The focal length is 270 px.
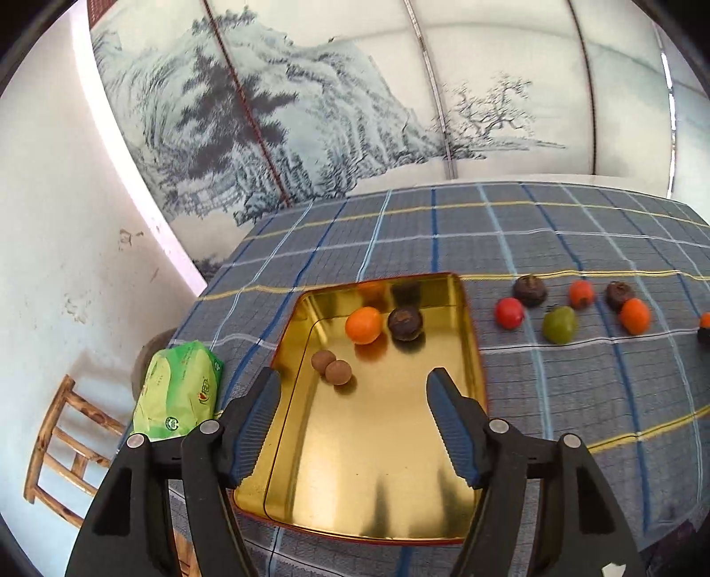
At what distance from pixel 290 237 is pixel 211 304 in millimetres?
220

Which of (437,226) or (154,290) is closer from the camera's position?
(437,226)

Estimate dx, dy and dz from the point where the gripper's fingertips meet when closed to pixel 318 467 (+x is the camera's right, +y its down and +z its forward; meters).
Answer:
(-0.029, 0.107, 0.071)

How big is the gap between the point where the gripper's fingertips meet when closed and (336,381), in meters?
0.125

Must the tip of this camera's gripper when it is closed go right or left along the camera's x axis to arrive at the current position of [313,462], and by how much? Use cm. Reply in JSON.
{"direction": "left", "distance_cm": 3.4}

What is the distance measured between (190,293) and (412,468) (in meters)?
1.141

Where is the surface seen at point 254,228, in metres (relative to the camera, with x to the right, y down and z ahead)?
(-0.263, -0.196, 0.682)

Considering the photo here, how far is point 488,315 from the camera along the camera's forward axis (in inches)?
10.64

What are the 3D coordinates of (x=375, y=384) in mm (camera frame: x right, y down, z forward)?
(21, 79, 252)

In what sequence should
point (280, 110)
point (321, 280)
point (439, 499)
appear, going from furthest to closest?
point (280, 110)
point (321, 280)
point (439, 499)

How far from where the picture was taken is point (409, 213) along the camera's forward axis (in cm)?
49.3

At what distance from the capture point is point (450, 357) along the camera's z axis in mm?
250

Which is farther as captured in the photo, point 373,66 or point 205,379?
point 373,66

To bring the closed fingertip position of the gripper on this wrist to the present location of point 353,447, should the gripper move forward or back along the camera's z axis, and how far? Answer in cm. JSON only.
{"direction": "forward", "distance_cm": 7.9}

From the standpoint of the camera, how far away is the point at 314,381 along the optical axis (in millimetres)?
273

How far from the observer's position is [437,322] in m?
0.284

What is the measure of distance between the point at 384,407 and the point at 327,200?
1.876 feet

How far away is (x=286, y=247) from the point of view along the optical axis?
531 millimetres

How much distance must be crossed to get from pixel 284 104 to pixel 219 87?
0.687 feet

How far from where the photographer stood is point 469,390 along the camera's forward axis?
0.216m

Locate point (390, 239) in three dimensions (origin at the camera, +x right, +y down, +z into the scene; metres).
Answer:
(0.062, -0.102, 0.440)

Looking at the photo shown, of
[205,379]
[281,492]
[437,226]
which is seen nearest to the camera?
[281,492]

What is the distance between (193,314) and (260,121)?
21.55 inches

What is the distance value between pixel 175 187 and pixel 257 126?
37.4 centimetres

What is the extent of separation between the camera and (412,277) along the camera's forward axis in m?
0.275

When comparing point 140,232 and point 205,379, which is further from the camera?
point 140,232

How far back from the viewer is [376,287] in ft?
0.954
